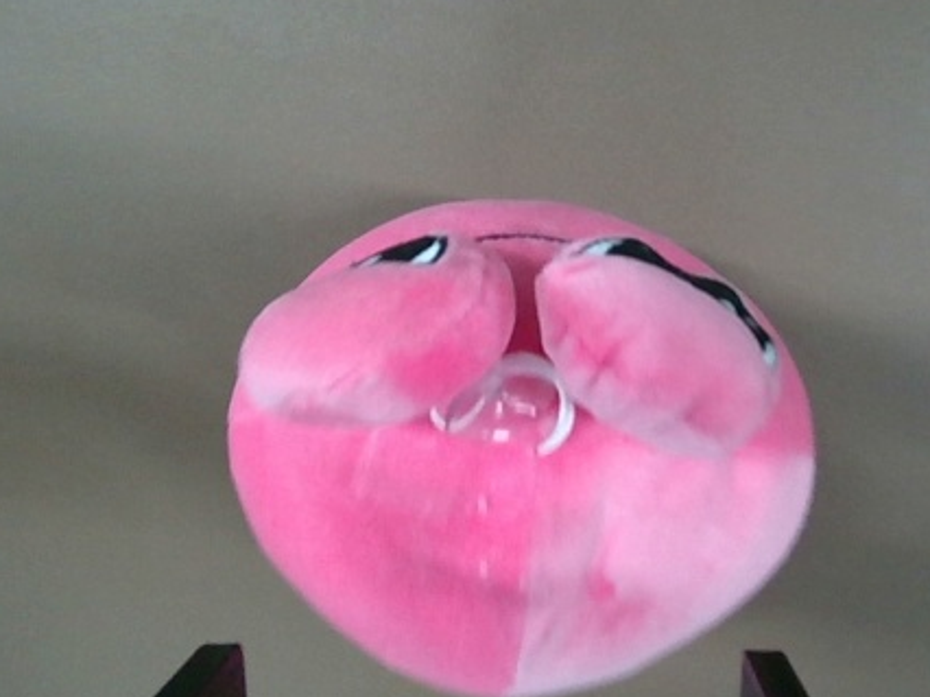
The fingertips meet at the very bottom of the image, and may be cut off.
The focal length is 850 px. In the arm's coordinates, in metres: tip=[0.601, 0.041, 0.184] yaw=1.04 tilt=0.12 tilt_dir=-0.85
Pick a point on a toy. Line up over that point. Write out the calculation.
Toy: pixel (520, 438)
Going straight down, the gripper lands at: (518, 569)
Offset right in the picture ~ 0.002 m
Offset up in the picture ~ 0.035 m
Picture right, in the arm's axes = (cos(yaw), sin(yaw)) = (cos(1.04), sin(1.04)) = (0.506, 0.862)
Picture up, in the arm's axes = (-sin(yaw), cos(yaw)) = (-0.862, 0.506)
Move = offset right * picture right + offset up * picture up = 0.002 * (0.506, 0.862) + 0.035 * (-0.862, 0.506) = (-0.029, 0.019) m
Goal = tip + move = (0.601, 0.041) + (-0.029, 0.019) = (0.572, 0.060) m
Length of the move = sqrt((-0.029)**2 + 0.019**2) = 0.035 m
Lined up to begin with (within 0.02 m)? 0.035 >= 0.02, so no
